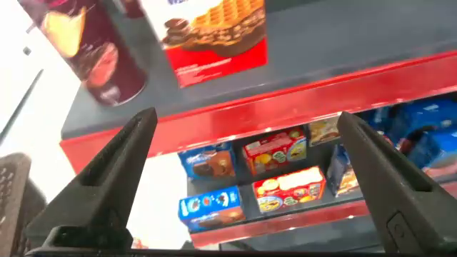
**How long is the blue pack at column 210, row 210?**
135 millimetres.

